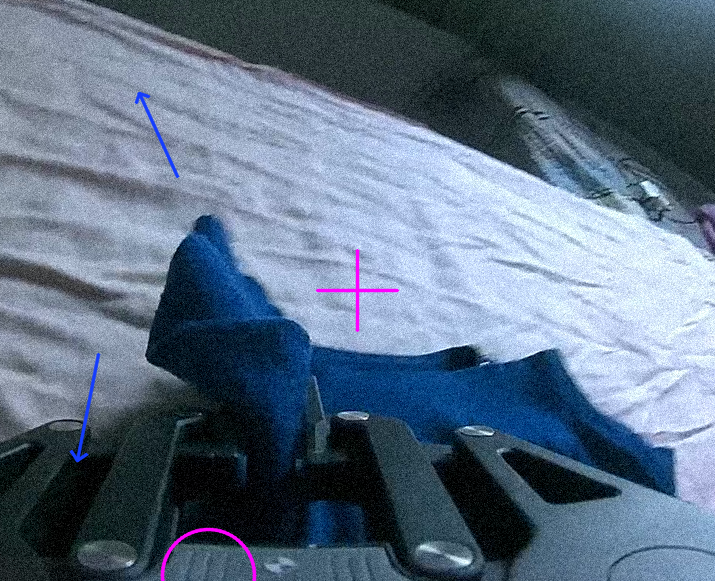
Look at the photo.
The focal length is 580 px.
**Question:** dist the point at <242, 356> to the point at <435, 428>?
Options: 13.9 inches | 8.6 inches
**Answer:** 8.6 inches

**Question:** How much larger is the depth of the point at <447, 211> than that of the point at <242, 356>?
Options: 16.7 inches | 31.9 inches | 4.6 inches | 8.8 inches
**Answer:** 16.7 inches

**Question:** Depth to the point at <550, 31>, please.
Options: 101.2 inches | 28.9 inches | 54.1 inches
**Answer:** 54.1 inches

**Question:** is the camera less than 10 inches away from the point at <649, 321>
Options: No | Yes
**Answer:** No

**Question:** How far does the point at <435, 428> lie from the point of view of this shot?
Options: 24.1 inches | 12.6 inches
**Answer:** 12.6 inches

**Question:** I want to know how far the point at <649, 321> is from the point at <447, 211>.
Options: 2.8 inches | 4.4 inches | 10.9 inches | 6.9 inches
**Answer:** 10.9 inches

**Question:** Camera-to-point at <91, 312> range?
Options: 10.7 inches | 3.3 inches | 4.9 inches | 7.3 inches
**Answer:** 10.7 inches

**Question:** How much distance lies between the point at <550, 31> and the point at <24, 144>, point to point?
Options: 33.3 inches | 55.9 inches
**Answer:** 55.9 inches

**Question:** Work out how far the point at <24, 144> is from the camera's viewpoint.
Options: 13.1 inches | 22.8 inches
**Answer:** 13.1 inches

